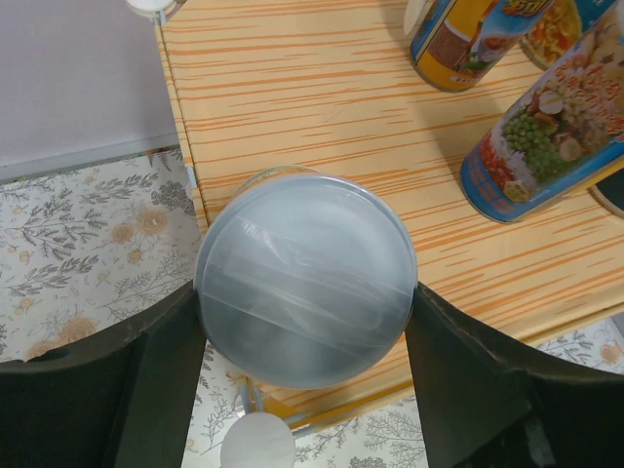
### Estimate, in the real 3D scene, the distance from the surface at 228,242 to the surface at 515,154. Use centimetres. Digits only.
18.7

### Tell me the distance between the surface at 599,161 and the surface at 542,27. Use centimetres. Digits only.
18.5

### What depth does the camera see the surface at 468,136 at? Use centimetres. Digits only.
29.1

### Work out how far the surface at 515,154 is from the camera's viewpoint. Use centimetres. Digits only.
22.4

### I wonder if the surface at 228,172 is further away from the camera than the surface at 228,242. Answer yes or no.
Yes

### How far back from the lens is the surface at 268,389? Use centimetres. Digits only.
19.9

